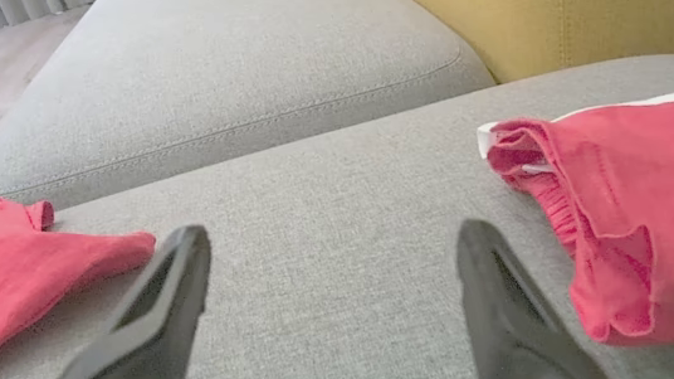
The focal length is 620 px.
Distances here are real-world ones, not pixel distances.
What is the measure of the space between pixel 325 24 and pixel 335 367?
1.742ft

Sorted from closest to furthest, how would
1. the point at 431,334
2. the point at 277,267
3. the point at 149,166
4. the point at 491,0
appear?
1. the point at 431,334
2. the point at 277,267
3. the point at 149,166
4. the point at 491,0

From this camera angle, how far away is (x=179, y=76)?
2.102 feet

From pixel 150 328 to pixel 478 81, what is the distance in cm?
57.3

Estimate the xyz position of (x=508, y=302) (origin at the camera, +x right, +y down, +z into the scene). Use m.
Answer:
(0.024, 0.016, 0.088)

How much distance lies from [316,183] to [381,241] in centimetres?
7.9

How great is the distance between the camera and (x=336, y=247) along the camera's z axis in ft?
0.942

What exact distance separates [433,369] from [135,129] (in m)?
0.450

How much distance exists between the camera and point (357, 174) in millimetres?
353

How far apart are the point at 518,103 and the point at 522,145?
0.166m

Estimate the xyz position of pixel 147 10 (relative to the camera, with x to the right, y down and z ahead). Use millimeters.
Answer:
(-287, -271, 933)

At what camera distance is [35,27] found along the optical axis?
3.168 metres

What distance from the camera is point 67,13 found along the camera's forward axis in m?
3.324

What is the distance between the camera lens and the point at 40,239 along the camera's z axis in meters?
0.271

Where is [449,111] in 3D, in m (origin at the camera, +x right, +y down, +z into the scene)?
(0.077, -0.053, 0.424)

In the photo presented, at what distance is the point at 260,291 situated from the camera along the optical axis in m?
0.268

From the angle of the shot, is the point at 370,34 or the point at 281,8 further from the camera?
the point at 281,8

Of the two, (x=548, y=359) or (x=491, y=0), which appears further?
(x=491, y=0)

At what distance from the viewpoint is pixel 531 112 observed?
0.386 metres

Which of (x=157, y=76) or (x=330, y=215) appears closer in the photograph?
(x=330, y=215)

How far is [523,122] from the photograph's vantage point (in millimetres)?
249

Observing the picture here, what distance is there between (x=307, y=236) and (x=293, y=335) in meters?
0.068

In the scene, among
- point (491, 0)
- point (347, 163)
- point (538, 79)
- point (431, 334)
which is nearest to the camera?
point (431, 334)
